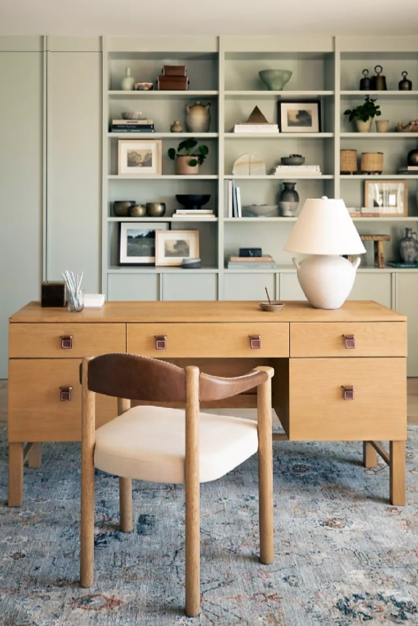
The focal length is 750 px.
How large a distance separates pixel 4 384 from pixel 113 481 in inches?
95.9

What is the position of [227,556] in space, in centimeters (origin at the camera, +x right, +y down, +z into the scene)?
(6, 86, 265)

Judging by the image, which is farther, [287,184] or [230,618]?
[287,184]

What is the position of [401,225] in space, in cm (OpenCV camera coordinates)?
(153, -70, 600)

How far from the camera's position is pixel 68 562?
2.60 metres

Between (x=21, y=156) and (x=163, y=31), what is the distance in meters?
1.38

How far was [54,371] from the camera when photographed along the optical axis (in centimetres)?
314

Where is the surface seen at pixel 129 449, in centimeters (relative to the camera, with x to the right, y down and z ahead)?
(-25, 43, 235)

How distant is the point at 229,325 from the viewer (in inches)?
125

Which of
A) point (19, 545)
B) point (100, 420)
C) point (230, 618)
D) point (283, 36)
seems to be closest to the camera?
point (230, 618)

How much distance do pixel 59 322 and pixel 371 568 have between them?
1.55 meters

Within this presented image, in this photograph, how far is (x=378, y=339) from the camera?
3164 mm

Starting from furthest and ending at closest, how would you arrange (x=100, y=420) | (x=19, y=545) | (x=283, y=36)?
(x=283, y=36) → (x=100, y=420) → (x=19, y=545)

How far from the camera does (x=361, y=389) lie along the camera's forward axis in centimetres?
317

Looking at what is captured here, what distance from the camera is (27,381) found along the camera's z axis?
313cm

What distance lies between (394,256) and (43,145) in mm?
2847

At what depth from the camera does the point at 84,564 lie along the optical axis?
7.94 ft

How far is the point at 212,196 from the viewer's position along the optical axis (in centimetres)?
596

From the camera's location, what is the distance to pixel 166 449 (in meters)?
2.33

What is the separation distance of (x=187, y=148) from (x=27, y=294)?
1.63 meters

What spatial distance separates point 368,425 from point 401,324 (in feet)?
1.46

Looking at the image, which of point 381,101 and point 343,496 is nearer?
point 343,496

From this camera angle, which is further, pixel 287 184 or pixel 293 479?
pixel 287 184
